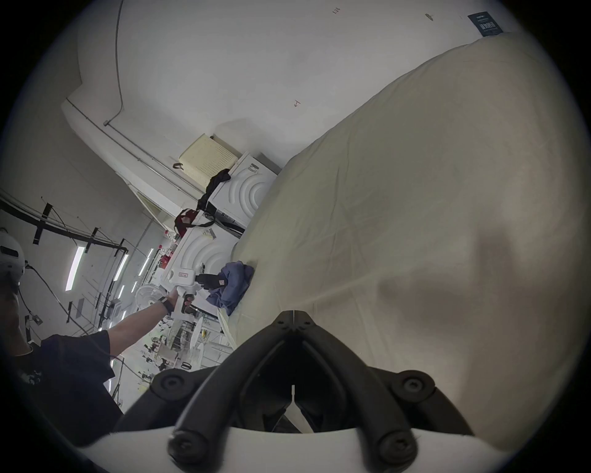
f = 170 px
1. Which sits closer to the camera, point column 210, row 145 or point column 164, row 193, in this frame?
[A] point column 210, row 145 [B] point column 164, row 193
A
2. Which sits closer to the camera, point column 296, row 150 or point column 238, row 90, in this frame?
[A] point column 296, row 150 [B] point column 238, row 90
B
3. Which sits closer to the camera, point column 205, row 168 or point column 325, row 257, in this frame?
[A] point column 205, row 168 [B] point column 325, row 257
B
4. What depth does the camera see point column 341, row 276 at?
[A] 2.9 ft [B] 1.5 ft [C] 0.7 ft [D] 0.4 ft
C
5. Checking: how far is point column 325, row 257 from point column 205, row 168?
[A] 14.5 ft [B] 8.4 ft [C] 4.9 ft [D] 25.1 ft
C
